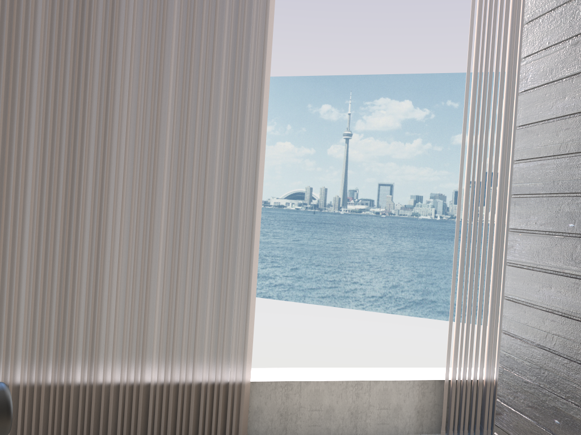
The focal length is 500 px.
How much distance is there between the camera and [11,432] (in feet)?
6.43

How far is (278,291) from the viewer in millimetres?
33035

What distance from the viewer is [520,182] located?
5.98 feet

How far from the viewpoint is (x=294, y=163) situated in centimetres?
3275

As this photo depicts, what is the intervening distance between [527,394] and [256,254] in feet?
3.76

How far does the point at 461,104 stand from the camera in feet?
97.2

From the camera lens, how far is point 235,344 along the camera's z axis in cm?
214

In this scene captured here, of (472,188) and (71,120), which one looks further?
(472,188)

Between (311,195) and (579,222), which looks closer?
(579,222)

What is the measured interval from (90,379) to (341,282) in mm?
30214

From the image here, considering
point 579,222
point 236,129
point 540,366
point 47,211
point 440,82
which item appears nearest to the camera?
point 579,222

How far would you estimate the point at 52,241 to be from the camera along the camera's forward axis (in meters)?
1.97

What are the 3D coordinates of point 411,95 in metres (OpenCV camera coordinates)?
(7.35, -7.42, 30.51)

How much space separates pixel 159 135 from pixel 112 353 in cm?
91

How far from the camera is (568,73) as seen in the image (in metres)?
1.62

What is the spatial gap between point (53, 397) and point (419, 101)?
101 feet

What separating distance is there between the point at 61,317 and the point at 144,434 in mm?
593

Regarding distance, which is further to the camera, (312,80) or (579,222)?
(312,80)

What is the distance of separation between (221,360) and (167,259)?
496 millimetres

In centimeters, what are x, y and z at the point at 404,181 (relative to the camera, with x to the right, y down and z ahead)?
(695, -219, 3058)

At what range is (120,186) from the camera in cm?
203

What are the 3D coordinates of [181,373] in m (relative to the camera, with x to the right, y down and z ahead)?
(-0.45, 0.65, 2.08)

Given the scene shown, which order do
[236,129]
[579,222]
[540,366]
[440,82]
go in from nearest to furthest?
[579,222], [540,366], [236,129], [440,82]
